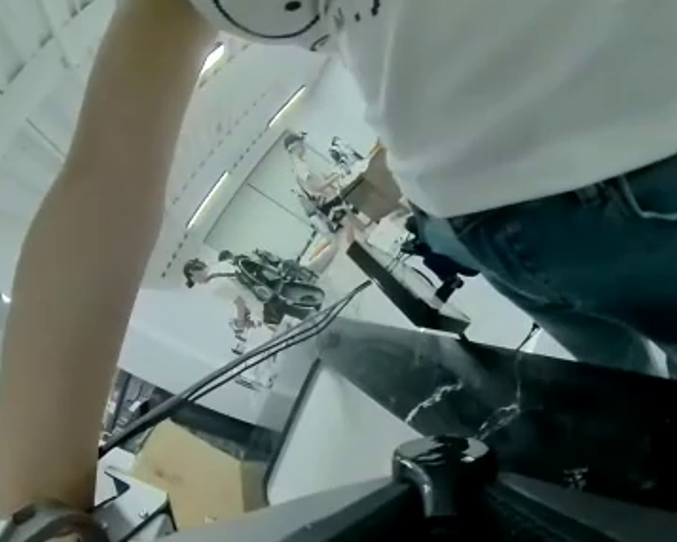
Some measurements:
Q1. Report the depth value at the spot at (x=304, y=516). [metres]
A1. 0.062

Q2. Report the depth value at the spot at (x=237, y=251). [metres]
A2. 4.515

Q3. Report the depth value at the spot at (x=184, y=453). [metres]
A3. 0.653

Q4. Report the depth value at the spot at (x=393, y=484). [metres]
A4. 0.076

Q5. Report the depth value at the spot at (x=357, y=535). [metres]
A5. 0.056

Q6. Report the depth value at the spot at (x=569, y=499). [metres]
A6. 0.043

